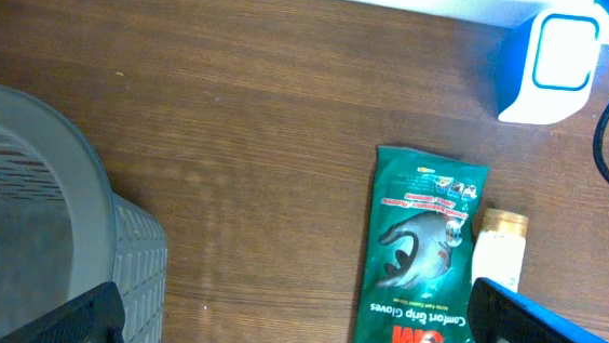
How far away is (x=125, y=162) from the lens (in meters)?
0.427

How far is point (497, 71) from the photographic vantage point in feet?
1.633

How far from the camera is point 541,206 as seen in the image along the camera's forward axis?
47.3cm

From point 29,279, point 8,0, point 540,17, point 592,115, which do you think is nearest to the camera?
point 29,279

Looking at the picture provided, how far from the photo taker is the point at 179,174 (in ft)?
1.416

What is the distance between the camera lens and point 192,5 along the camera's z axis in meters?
0.471

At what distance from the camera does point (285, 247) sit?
1.411ft

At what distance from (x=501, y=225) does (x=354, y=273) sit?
18.4 centimetres

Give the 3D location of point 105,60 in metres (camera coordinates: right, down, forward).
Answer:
(-0.258, -0.144, 0.447)

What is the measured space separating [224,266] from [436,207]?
0.269 m

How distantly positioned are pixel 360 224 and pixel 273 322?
0.520 feet

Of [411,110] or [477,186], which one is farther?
[411,110]

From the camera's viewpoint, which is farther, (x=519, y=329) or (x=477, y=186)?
(x=477, y=186)

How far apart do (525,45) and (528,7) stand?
78mm

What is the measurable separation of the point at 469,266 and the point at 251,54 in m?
0.386

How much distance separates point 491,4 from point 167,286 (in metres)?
0.547

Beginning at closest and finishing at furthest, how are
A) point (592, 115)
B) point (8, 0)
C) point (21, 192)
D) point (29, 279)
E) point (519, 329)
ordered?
point (519, 329) < point (21, 192) < point (29, 279) < point (8, 0) < point (592, 115)

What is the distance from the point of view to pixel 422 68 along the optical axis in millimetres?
489

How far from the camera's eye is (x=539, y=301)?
1.477ft

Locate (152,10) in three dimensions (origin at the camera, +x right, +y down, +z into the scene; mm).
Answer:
(-203, -215, 465)

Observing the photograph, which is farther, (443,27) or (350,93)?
(443,27)

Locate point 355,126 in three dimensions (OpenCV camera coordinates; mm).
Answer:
(67, -60, 466)

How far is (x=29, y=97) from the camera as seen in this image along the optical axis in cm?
15.5
